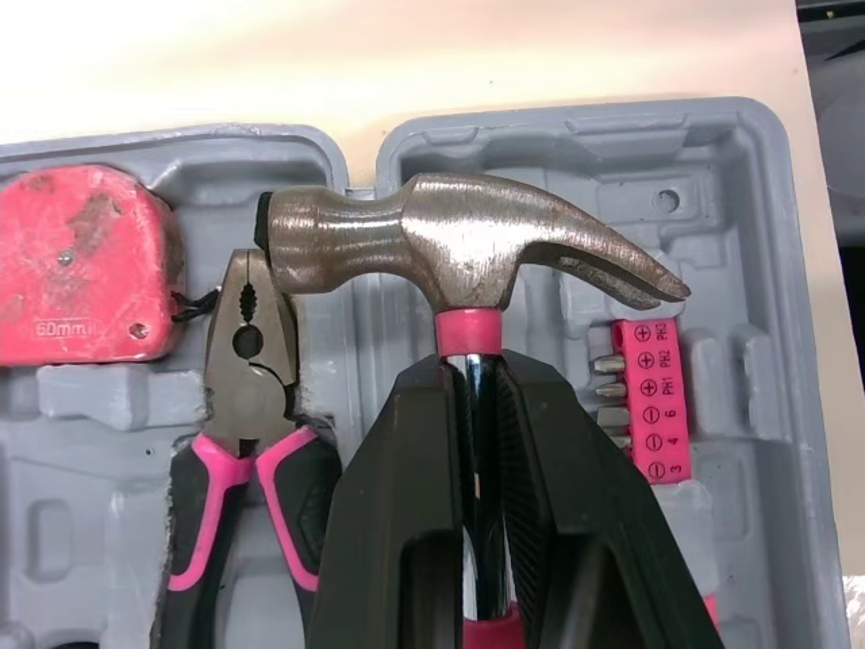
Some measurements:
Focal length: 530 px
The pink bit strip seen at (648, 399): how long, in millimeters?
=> 46 mm.
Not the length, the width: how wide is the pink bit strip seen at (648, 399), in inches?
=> 0.6 in.
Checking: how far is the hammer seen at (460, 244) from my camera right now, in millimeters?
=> 92 mm.
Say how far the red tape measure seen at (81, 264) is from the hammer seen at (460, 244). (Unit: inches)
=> 4.8 in.
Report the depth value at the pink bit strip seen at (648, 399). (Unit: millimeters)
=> 149 mm.
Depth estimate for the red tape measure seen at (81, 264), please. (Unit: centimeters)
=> 15.2 cm.
